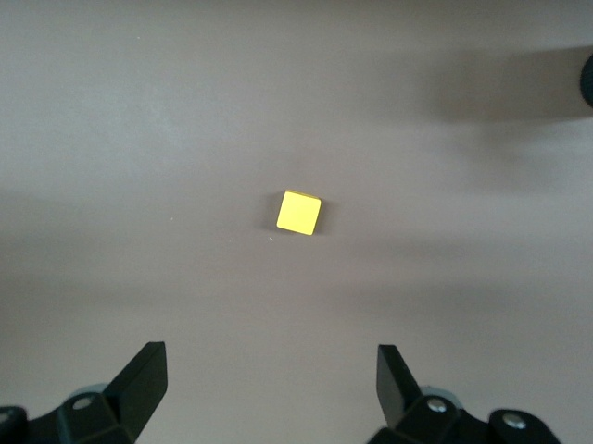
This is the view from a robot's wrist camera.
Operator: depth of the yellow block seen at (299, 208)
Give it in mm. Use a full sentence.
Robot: The z-distance from the camera to the yellow block seen at (299, 208) is 479 mm.
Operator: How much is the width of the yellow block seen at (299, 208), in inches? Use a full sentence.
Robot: A gripper closing on the yellow block seen at (299, 208) needs an opening of about 1.9 in.
